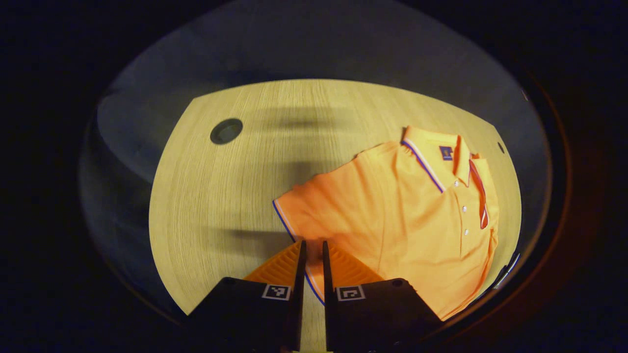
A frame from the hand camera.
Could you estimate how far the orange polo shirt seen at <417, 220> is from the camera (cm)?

roughly 16.9 cm

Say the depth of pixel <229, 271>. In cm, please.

roughly 14.8 cm

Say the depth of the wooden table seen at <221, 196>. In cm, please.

roughly 18.4 cm

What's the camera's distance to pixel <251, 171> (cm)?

roughly 19.9 cm

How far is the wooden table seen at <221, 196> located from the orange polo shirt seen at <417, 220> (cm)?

roughly 26.3 cm

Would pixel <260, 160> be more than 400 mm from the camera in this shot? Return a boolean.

false

